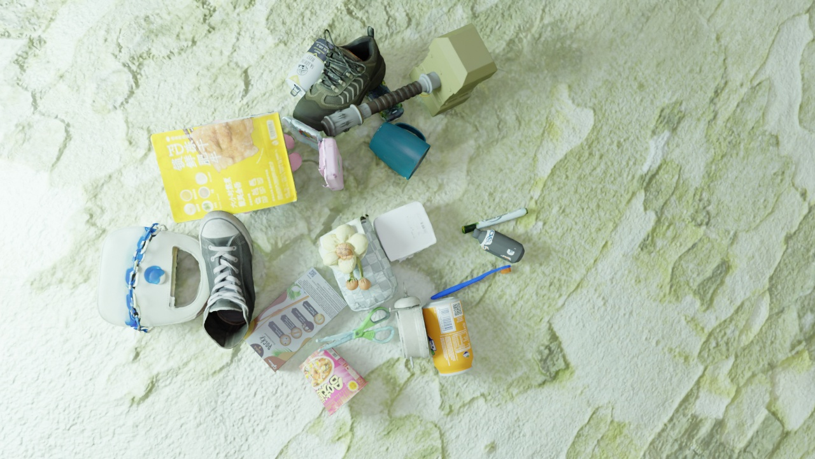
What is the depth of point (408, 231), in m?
1.139
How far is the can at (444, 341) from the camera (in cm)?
114.9
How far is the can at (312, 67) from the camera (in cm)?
116.5
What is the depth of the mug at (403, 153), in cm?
117.8
